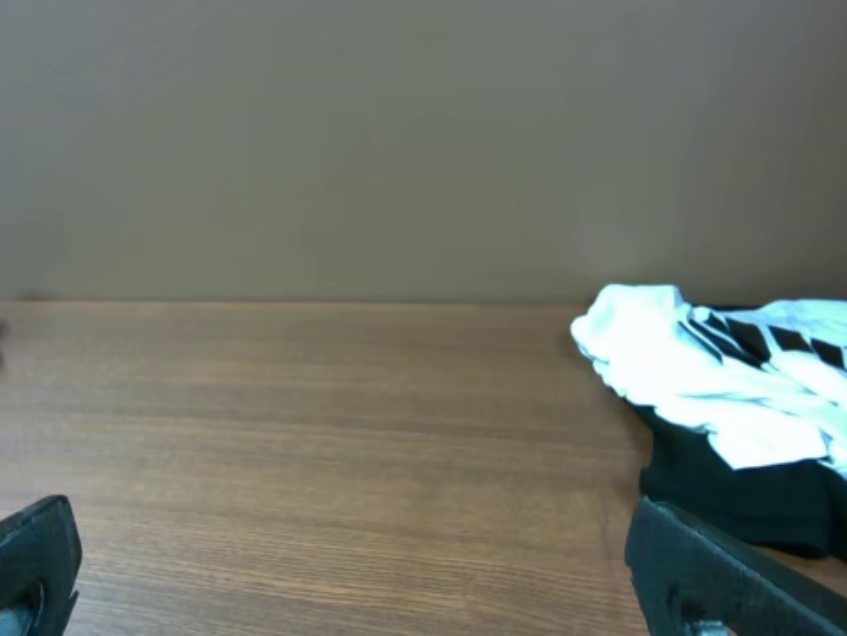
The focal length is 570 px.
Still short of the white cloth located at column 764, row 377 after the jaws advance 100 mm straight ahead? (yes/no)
Yes.
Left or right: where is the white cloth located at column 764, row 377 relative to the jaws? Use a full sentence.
In this image, the white cloth located at column 764, row 377 sits on the gripper's right.
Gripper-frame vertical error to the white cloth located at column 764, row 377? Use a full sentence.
The up/down offset of the white cloth located at column 764, row 377 from the tool axis, in the gripper's own frame, is 136 mm down.
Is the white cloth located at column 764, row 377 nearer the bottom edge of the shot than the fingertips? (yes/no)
No.
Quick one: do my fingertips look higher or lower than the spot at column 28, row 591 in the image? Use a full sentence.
In the image, the fingertips appear higher than the spot at column 28, row 591.
